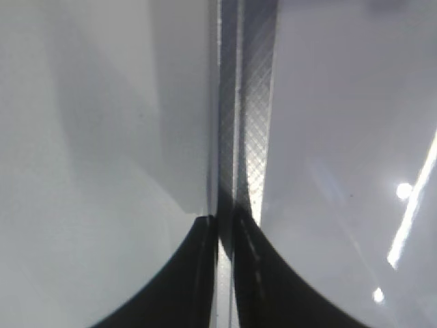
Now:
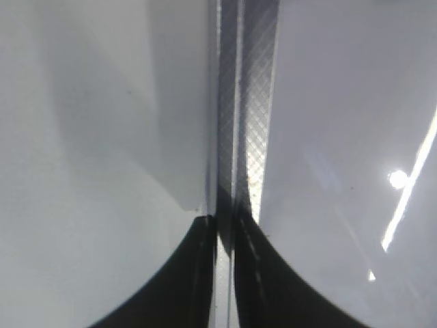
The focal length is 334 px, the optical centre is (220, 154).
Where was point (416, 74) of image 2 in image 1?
[417, 98]
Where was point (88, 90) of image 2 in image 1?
[102, 114]
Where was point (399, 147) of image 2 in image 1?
[402, 167]
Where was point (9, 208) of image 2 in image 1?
[23, 226]
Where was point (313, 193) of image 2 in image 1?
[319, 212]
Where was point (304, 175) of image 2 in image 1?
[310, 194]
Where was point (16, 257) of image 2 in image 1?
[28, 274]
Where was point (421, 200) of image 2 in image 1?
[426, 219]
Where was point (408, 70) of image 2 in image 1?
[410, 94]
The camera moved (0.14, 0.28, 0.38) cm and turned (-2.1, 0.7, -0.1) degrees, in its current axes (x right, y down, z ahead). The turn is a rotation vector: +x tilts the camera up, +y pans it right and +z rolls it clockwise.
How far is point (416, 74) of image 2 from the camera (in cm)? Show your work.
In image 1: (417, 98)
Lens distortion: small
Without the rotation = (417, 98) rotated by (2.1, -0.7, 0.1) degrees = (413, 86)
Disparity in y = 86 - 74 = 12 px
Pixels from centre = 86 - 154 = -68 px
Depth = (focal length * move down - pixels from centre * move ahead) / disparity = (334 * 0.28 - (-68) * 0.38) / 12 = (93.52 - (-25.84)) / 12 = 119.36 / 12 = 9.9 cm
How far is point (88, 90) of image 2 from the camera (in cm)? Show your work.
In image 1: (102, 114)
Lens distortion: small
Without the rotation = (102, 114) rotated by (2.1, -0.7, 0.1) degrees = (97, 101)
Disparity in y = 101 - 90 = 11 px
Pixels from centre = 101 - 154 = -53 px
Depth = (focal length * move down - pixels from centre * move ahead) / disparity = (334 * 0.28 - (-53) * 0.38) / 11 = (93.52 - (-20.14)) / 11 = 113.66 / 11 = 10.3 cm
